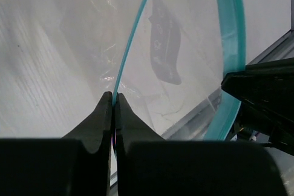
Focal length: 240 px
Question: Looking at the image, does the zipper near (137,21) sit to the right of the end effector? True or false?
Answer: true

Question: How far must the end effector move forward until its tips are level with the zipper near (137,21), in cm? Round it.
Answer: 16

